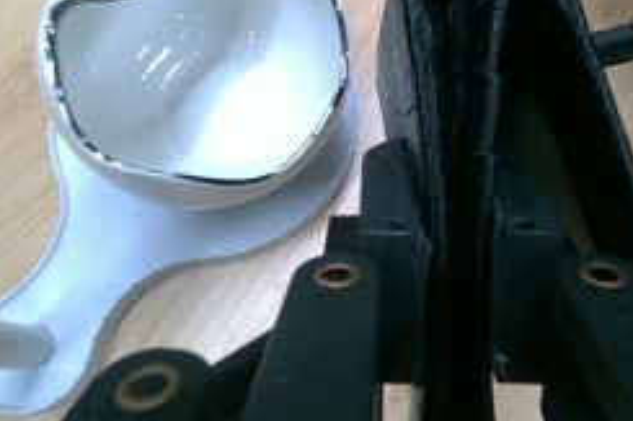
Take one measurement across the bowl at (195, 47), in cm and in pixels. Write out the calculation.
Actual size ≈ 12.6 cm
Edge pixels: (37, 58), (347, 58)
Apparent size = 347 − 37 = 310 px
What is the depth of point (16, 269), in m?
0.287
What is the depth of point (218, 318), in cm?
28.4
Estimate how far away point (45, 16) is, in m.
0.216
